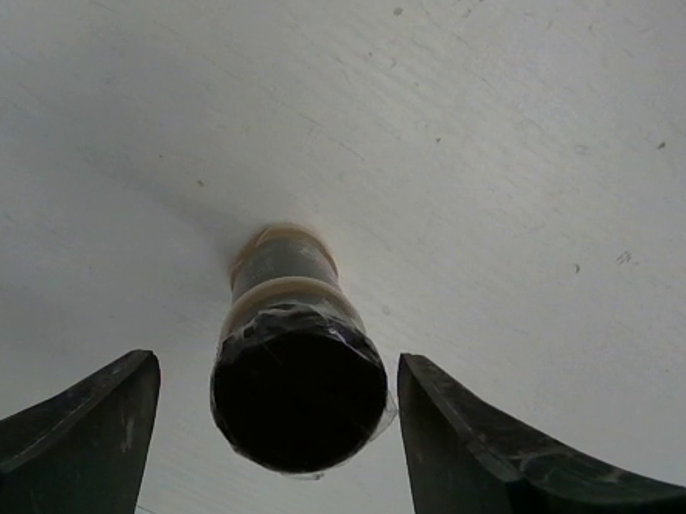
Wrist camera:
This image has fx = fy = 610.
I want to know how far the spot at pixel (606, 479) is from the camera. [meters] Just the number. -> 0.074
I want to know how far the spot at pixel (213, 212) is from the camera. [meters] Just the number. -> 0.227
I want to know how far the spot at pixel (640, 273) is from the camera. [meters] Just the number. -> 0.260
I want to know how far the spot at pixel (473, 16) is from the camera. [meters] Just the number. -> 0.223
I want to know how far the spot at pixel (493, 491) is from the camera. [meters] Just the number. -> 0.076
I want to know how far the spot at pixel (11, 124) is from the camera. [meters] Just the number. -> 0.209
